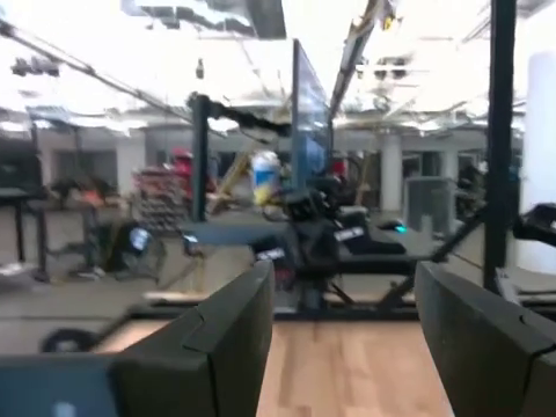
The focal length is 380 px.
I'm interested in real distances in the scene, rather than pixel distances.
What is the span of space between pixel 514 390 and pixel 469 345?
0.55 inches

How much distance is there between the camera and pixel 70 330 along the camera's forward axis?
2.087 ft

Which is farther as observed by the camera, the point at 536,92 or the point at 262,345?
the point at 536,92

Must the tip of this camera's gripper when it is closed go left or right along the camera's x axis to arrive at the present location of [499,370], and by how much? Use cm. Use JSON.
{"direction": "right", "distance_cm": 1.9}

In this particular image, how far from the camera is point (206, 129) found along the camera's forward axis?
113.6cm

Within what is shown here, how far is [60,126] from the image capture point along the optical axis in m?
4.59

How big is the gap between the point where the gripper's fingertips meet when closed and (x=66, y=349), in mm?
642

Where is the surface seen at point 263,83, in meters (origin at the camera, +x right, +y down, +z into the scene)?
(-0.165, -1.515, 4.609)

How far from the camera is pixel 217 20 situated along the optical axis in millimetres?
4045

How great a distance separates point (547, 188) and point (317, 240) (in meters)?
3.41

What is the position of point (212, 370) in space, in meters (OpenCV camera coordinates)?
(-0.010, 0.025, 0.059)

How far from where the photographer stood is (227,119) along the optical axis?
131.8cm

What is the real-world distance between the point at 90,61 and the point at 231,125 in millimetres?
3999

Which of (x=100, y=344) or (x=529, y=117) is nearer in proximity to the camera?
(x=100, y=344)

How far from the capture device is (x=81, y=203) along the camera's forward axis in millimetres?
4487

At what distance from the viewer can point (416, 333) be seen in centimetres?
64.9

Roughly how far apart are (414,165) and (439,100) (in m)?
0.84

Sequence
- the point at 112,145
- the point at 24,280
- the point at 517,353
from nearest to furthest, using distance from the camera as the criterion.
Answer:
the point at 517,353 < the point at 24,280 < the point at 112,145

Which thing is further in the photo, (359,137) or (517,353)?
(359,137)

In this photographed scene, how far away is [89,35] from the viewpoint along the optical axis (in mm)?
4397

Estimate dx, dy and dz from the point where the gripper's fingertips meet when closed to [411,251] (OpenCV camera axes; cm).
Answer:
(37.9, 10.9, 97.7)

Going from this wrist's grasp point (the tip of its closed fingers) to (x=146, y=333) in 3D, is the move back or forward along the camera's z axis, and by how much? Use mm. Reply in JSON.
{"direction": "forward", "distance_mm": 592}

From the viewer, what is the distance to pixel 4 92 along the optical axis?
4444mm

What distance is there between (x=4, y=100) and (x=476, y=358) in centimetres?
548.9

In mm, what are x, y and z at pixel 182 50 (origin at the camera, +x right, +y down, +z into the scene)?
(-1126, -1886, 4594)

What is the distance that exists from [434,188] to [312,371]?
12.148ft

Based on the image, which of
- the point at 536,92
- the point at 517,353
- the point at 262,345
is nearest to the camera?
the point at 517,353
